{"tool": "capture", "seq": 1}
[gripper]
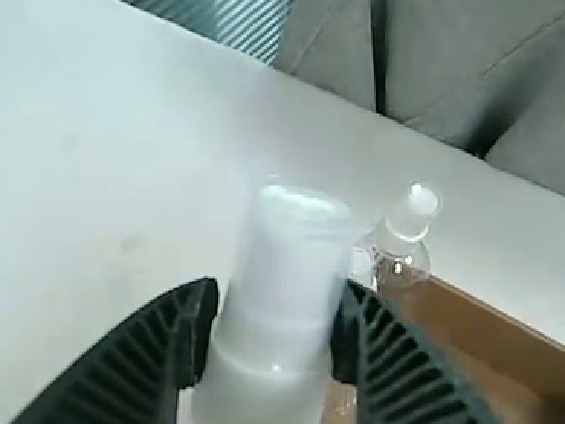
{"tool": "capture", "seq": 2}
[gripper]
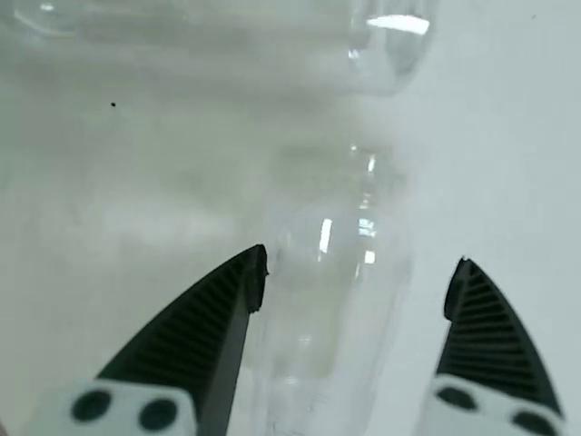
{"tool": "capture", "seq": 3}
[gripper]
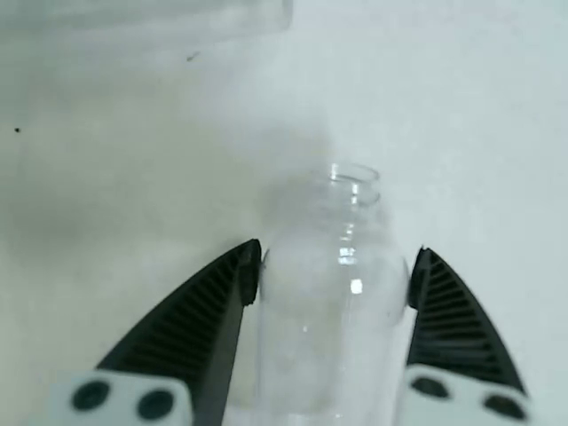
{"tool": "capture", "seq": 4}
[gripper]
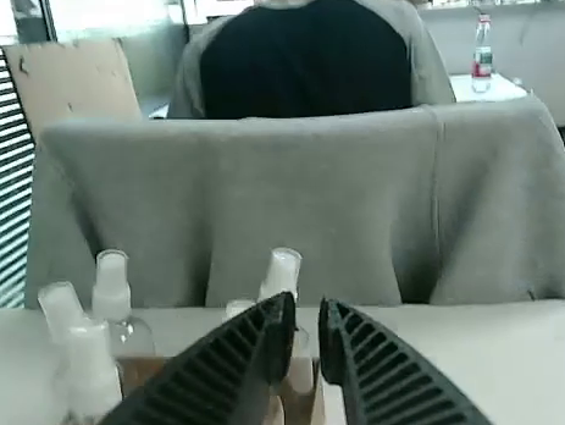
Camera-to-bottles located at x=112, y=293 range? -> About 13.5 inches
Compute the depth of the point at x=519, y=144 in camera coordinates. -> About 18.1 inches
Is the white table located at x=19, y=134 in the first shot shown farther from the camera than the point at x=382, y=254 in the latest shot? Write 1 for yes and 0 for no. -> 1
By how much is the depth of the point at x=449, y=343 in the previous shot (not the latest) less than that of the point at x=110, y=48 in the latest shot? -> 59.6 inches
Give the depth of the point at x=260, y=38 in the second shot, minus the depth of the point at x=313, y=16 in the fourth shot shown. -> -28.1 inches
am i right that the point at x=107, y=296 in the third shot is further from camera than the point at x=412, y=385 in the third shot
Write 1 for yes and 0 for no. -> 1
